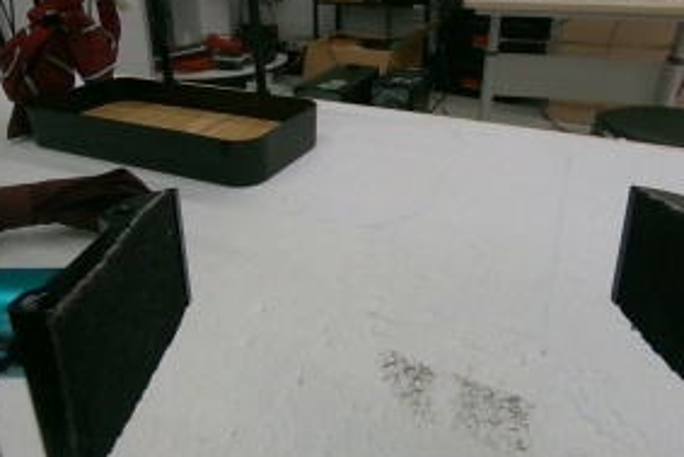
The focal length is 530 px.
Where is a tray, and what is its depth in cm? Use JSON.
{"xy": [184, 141], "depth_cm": 31.7}
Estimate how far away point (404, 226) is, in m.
0.278
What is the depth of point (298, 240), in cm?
26.4
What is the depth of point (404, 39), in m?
2.566
